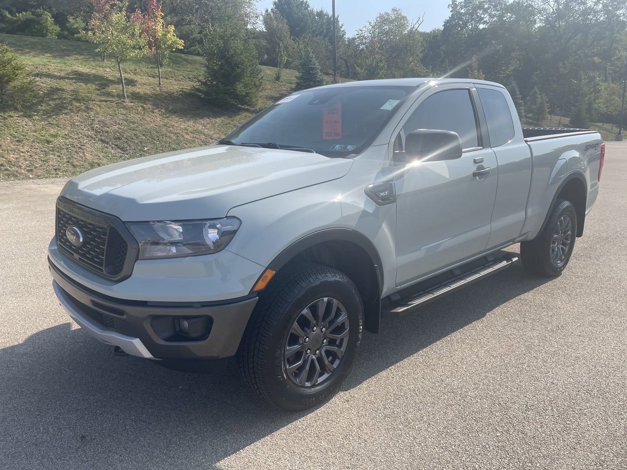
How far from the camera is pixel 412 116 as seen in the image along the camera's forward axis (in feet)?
11.8

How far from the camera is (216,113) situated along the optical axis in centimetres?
2219

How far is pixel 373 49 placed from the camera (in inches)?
1853

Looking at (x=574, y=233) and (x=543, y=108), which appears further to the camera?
(x=543, y=108)

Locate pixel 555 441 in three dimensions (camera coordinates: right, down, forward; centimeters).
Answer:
(128, 109, 272)

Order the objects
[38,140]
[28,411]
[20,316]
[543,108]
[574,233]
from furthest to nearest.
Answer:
[543,108] > [38,140] > [574,233] > [20,316] > [28,411]

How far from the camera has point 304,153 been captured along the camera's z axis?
11.0ft

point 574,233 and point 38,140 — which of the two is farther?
point 38,140

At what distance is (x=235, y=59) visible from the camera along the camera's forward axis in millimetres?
21781

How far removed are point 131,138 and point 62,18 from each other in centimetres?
2392

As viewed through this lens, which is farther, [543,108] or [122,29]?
[543,108]

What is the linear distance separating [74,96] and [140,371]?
1811 cm

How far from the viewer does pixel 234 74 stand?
22.3 metres

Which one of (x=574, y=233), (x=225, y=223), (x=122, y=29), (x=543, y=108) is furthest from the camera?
(x=543, y=108)

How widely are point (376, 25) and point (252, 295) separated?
54.0 metres

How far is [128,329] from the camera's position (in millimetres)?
2572

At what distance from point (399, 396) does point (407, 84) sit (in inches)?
87.8

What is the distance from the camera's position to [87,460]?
2.57 meters

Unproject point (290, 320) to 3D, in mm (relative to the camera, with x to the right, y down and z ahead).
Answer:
(-123, 454, 2729)

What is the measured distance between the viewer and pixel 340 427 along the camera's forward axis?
288 centimetres

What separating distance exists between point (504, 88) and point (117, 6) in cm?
2386

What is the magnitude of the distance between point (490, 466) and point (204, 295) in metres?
1.63

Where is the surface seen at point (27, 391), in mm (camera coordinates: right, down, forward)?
(-1767, 965, 3193)
